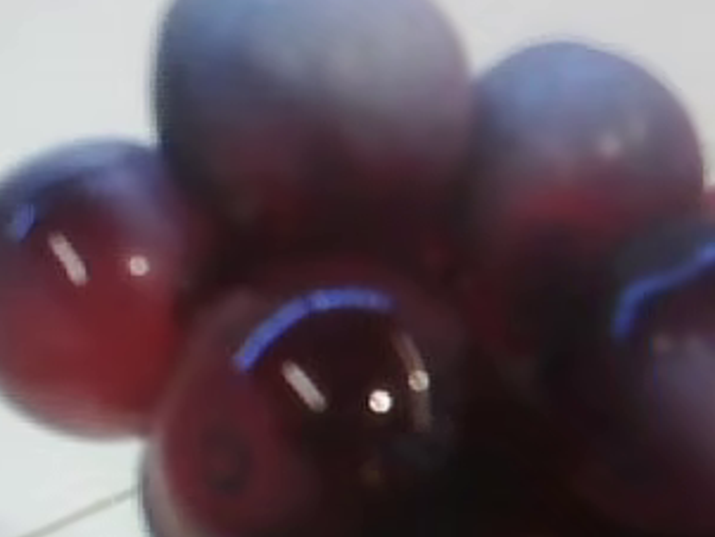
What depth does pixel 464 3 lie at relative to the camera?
0.736m

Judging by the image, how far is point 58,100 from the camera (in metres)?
0.661

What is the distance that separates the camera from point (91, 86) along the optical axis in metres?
0.670

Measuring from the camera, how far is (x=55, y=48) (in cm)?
69.5

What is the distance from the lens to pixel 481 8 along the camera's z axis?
731 mm
